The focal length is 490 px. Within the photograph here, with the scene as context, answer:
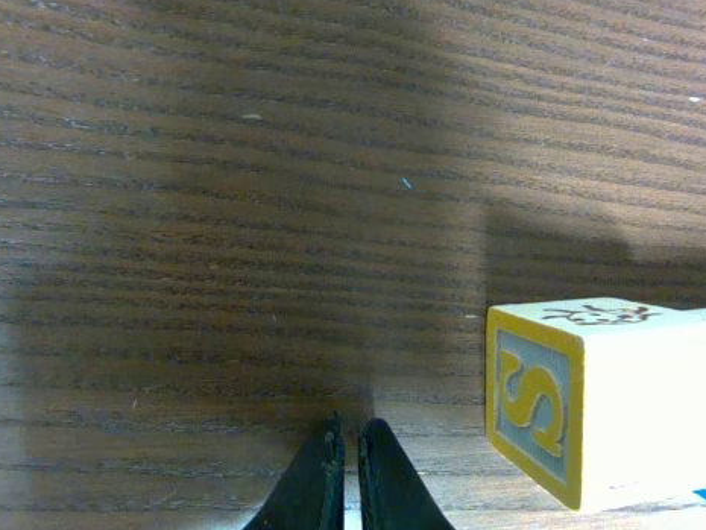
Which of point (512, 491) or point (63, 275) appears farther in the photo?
point (512, 491)

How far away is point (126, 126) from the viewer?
8.3cm

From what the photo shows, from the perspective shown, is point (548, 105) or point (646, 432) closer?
point (646, 432)

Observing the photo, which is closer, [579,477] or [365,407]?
[579,477]

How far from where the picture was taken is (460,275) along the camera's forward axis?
0.10 m

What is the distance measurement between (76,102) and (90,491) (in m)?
0.07

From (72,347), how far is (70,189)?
0.03 metres

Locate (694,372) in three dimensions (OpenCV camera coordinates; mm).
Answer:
(55, 17, 79)

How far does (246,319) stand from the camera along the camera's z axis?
0.09 meters

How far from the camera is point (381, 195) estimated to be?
9.6 centimetres

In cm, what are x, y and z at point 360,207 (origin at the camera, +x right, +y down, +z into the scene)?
(0.1, -1.1, 9.5)

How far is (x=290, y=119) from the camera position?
90mm

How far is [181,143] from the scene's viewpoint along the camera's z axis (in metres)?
0.09

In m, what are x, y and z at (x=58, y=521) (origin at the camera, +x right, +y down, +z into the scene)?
(-0.051, 0.045, 0.085)

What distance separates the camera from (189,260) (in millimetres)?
87

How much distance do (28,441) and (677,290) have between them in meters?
0.14

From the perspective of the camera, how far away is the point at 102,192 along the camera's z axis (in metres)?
0.08

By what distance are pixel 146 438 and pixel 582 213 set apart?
9.9cm

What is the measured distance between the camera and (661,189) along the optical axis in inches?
4.46

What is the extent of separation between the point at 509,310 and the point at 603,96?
53 mm

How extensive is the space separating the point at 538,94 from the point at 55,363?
0.345ft
